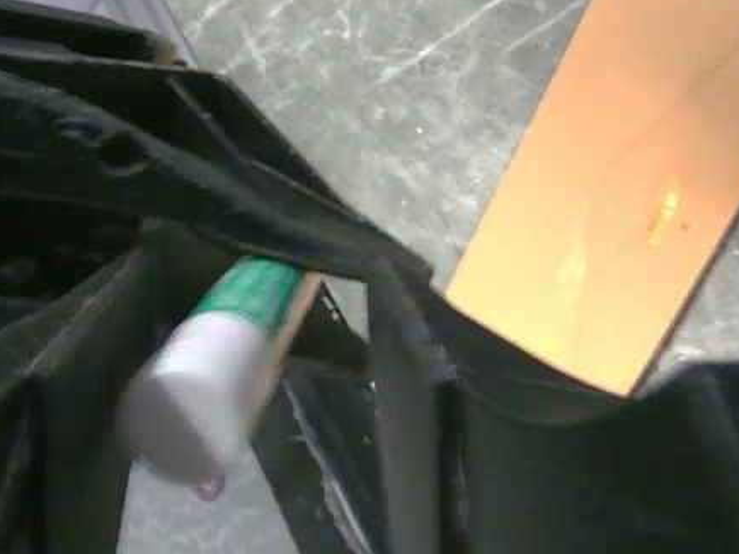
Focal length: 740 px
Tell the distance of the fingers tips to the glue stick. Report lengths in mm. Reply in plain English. Distance is 41 mm.
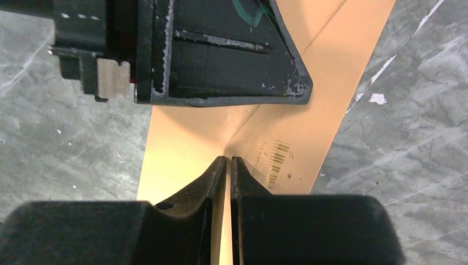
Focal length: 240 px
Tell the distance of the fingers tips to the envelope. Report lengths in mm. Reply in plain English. Distance is 35 mm.
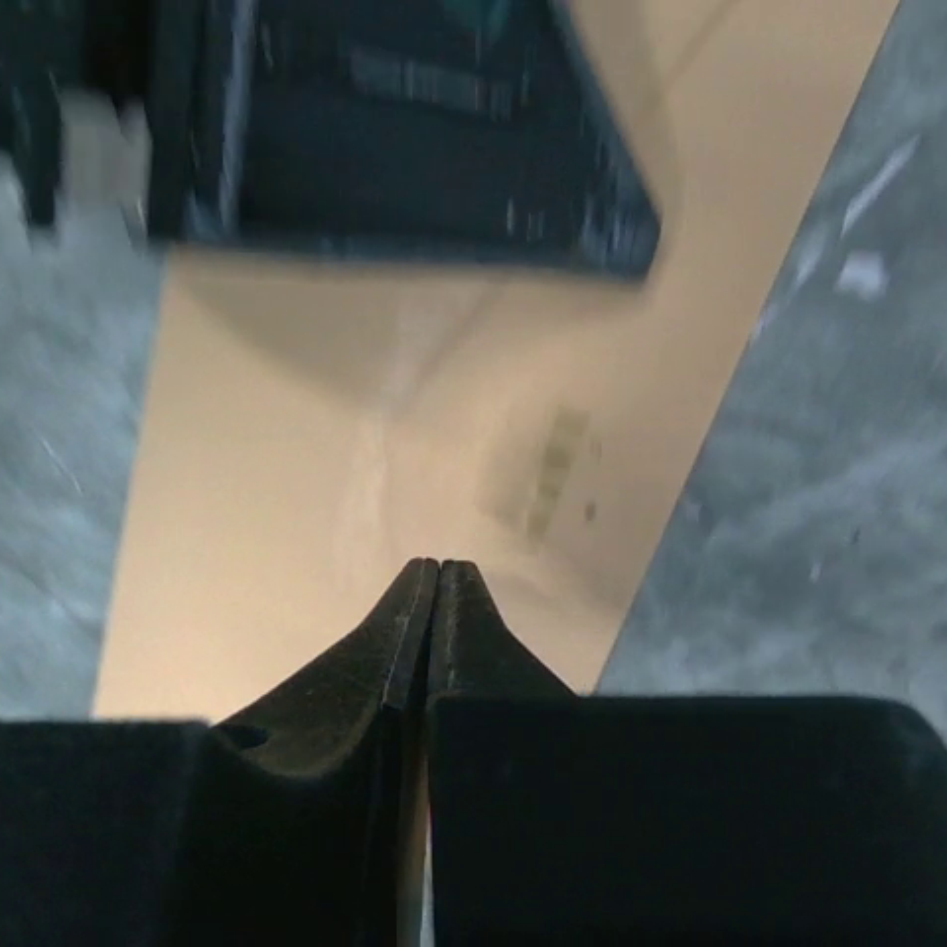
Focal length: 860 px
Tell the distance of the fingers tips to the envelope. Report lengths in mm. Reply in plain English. Distance is 38 mm.
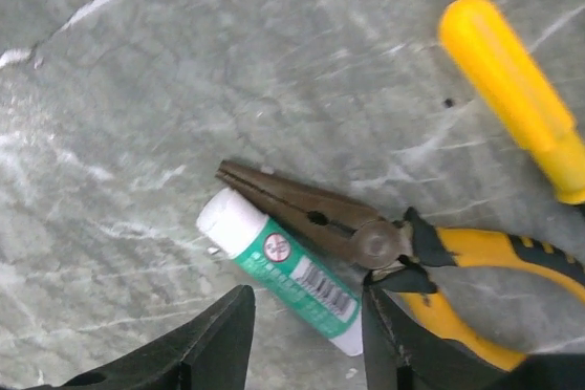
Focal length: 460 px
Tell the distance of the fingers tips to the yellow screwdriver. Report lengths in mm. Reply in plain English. Distance is 97 mm.
